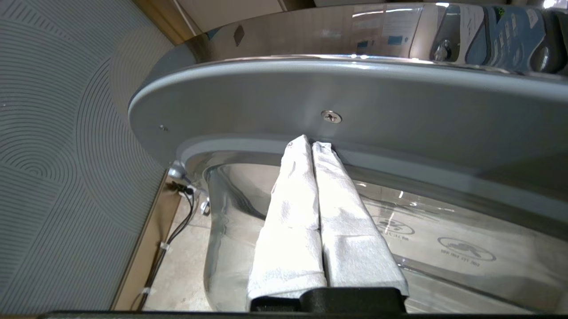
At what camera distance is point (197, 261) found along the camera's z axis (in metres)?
1.176

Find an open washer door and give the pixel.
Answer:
[399,102]
